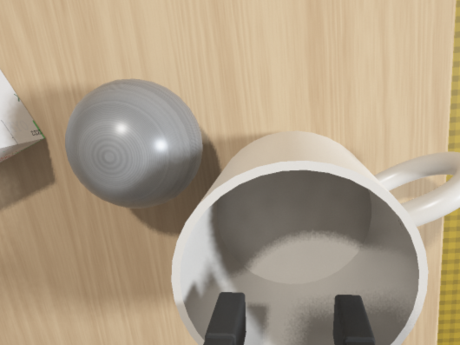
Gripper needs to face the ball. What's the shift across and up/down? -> 2.3 inches left, 2.4 inches up
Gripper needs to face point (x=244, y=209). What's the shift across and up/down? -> 1.0 inches left, 0.7 inches up
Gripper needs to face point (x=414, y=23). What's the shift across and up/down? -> 2.3 inches right, 4.3 inches up
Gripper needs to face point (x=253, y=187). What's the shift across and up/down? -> 0.8 inches left, 1.2 inches up
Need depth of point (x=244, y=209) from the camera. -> 7.7 inches
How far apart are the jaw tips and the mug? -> 2.8 inches
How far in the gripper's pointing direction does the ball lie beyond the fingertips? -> 0.6 inches
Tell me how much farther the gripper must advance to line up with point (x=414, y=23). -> 2.9 inches
